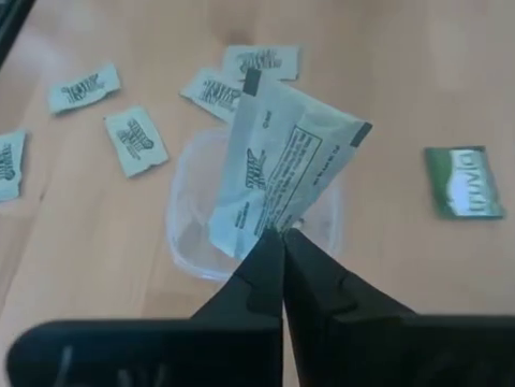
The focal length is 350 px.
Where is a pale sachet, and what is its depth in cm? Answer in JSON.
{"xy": [72, 95], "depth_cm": 28.7}
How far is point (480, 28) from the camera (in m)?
0.275
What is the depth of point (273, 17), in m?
0.303
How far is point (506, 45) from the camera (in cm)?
26.5
